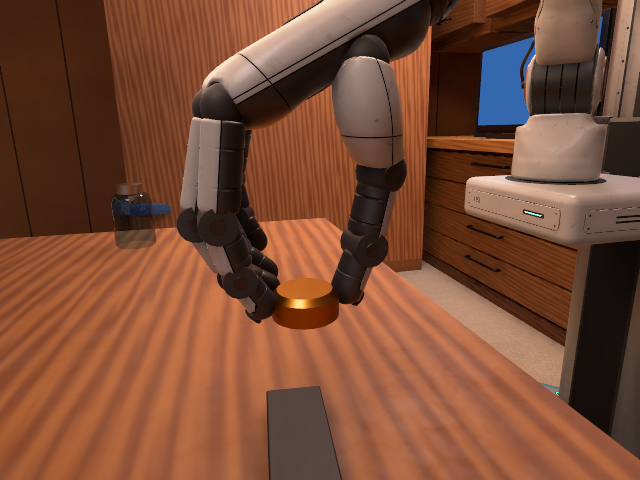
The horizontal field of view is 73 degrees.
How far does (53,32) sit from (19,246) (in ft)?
9.994

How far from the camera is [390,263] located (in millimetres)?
3045

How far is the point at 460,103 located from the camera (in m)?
4.149

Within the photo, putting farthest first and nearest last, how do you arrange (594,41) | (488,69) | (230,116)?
1. (488,69)
2. (594,41)
3. (230,116)

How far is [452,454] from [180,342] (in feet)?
1.104

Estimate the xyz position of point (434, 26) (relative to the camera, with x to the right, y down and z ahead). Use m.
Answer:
(0.820, -1.529, 3.094)

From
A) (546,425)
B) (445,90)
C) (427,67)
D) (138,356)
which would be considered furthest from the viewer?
(445,90)

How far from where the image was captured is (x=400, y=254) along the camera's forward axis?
3046 mm

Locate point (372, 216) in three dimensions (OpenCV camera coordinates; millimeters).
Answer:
(33, -15, 268)

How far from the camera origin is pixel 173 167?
255.8 centimetres

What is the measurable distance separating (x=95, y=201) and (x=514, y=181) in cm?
358.0

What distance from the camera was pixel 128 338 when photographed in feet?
1.776

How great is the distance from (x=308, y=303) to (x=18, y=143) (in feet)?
13.041

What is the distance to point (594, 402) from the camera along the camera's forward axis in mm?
985

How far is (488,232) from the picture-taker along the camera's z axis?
2.505m

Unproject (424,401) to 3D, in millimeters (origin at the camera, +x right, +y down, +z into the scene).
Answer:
(98, 152, 406)

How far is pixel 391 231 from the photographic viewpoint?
9.803ft

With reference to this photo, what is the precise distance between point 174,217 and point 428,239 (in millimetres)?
1808

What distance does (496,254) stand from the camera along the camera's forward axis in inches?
96.34

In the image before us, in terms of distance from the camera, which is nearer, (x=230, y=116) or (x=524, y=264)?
(x=230, y=116)

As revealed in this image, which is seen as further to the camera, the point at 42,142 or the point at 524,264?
the point at 42,142

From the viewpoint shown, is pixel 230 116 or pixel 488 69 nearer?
pixel 230 116

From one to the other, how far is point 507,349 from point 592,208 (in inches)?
59.70
